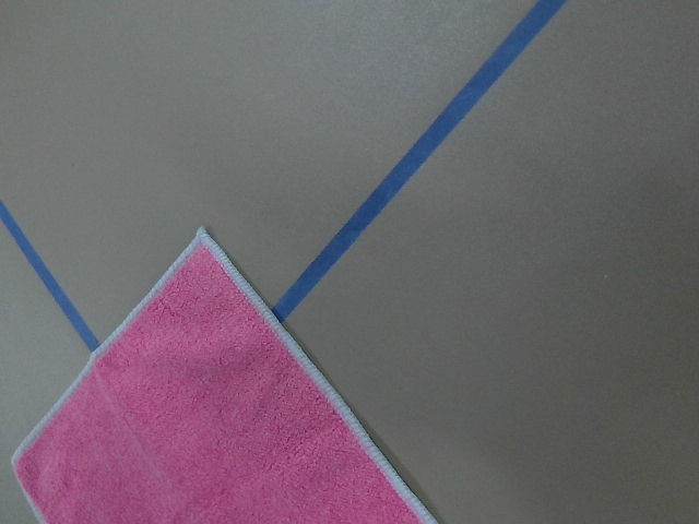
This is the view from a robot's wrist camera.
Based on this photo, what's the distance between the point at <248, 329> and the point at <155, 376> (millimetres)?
80 millimetres

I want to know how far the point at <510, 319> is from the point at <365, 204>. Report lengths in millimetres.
93 millimetres

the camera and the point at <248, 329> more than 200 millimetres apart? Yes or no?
yes

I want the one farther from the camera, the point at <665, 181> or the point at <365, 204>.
the point at <365, 204>

